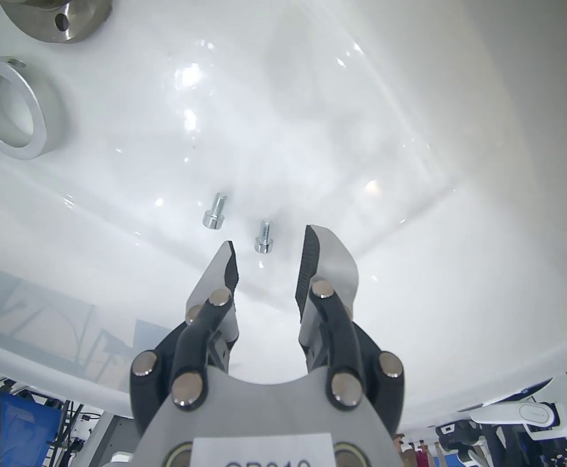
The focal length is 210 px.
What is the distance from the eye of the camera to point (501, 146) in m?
0.12

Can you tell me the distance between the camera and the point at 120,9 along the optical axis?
85 mm

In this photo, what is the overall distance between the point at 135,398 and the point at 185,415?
0.067 ft

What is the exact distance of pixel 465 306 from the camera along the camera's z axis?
212 mm

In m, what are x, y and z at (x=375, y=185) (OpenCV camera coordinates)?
(0.064, -0.031, 0.137)

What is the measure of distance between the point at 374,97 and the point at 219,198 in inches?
4.18

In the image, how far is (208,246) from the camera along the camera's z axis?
0.17m

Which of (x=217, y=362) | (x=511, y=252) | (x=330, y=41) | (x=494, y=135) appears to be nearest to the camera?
(x=217, y=362)

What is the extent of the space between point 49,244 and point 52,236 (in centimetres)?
1.2

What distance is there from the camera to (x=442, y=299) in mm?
205

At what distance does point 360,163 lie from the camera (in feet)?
0.42

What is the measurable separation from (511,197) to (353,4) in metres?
0.16

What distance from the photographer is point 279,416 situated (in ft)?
0.17

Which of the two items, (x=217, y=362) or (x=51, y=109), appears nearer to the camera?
(x=217, y=362)

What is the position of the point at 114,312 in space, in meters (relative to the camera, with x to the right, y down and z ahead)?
(-0.170, 0.083, 0.222)

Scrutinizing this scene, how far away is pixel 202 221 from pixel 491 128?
0.19 m

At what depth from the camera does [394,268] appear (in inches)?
7.14

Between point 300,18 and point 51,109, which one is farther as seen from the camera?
point 51,109

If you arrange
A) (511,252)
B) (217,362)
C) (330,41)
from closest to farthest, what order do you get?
1. (217,362)
2. (330,41)
3. (511,252)

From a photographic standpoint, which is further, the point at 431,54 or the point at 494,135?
the point at 494,135

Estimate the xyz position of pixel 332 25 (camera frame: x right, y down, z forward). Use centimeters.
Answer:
(2.5, -9.3, 8.8)

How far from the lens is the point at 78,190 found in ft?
0.46

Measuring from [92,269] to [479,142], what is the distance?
0.30 m
